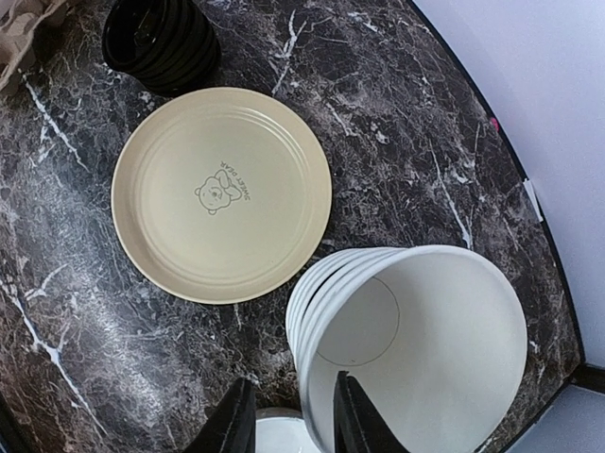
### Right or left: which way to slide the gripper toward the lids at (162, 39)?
left

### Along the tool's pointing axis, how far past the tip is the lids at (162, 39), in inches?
7.5

